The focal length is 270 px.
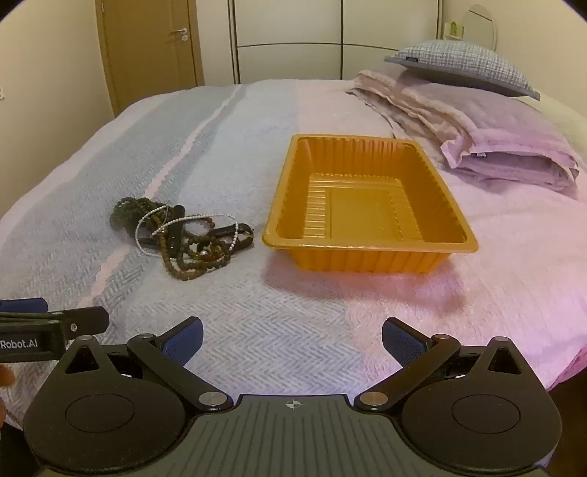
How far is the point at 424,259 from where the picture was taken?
0.260m

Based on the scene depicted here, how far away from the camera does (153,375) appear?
0.061 metres

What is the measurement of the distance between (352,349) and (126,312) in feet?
0.730

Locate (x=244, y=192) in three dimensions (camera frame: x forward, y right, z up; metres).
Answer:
(0.402, -0.071, 0.092)

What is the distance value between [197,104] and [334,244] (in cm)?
89.9

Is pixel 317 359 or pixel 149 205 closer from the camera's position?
pixel 317 359

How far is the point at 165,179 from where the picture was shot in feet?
1.470

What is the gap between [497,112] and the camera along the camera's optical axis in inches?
15.32

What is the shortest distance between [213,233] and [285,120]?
0.474 m

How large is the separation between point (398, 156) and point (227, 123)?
18.94 inches

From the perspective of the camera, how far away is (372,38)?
1626 millimetres

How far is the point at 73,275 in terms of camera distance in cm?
27.1

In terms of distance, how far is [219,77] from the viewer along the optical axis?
1832 mm

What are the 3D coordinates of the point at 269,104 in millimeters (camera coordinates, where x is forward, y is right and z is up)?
(812, -73, 491)

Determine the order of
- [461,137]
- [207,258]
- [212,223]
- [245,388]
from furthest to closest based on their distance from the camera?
[461,137] → [212,223] → [207,258] → [245,388]

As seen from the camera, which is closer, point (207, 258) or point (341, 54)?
point (207, 258)

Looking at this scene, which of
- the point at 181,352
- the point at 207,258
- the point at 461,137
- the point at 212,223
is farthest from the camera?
the point at 461,137

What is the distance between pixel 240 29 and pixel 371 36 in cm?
102.4

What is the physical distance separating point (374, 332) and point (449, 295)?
0.100 meters

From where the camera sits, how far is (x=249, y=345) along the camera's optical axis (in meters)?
0.226

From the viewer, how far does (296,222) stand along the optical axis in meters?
0.328

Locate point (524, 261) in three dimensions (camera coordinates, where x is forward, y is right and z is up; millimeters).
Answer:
(294, 338, -11)
